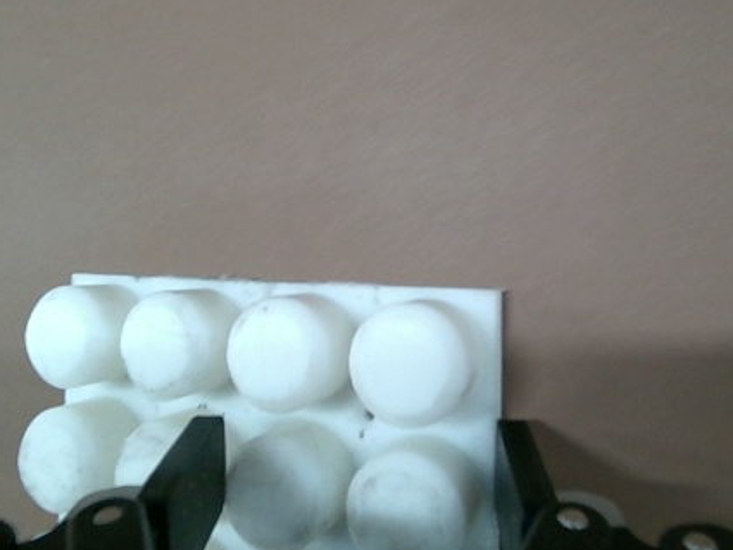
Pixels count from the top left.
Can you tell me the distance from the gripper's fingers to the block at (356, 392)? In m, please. 0.025m.
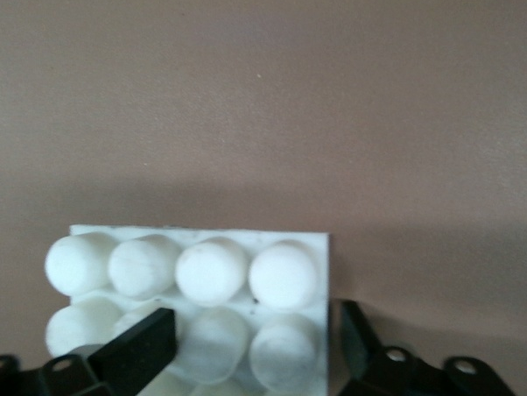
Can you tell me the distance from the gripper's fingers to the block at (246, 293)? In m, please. 0.020m.
